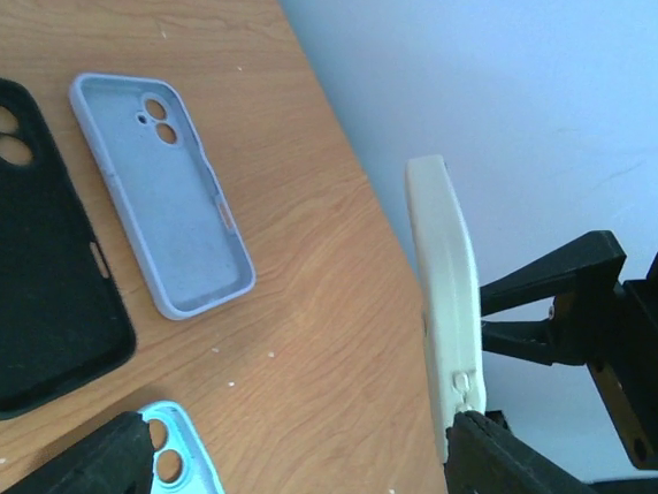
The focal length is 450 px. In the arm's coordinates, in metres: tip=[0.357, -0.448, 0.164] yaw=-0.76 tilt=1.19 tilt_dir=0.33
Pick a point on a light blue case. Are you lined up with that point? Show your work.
Light blue case: at (193, 258)
Going straight down, the gripper lands at: (28, 484)
Gap right in the image: about 0.059 m
Gap up in the image: about 0.134 m
Image right, in the arm's axes = (cos(yaw), sin(yaw)) = (cos(-0.76), sin(-0.76)) = (0.725, -0.689)
Image up, in the arm's axes = (-sin(yaw), cos(yaw)) = (0.689, 0.725)
Move = gap right * image right + gap up * image up = 0.059 * (0.725, -0.689) + 0.134 * (0.689, 0.725) = (0.135, 0.056) m
Goal = tip + move = (0.357, -0.448) + (0.135, 0.056) = (0.492, -0.392) m
Distance to move = sqrt(0.135^2 + 0.056^2) = 0.146 m
Lined up (within 0.02 m)? 0.146 >= 0.02, so no
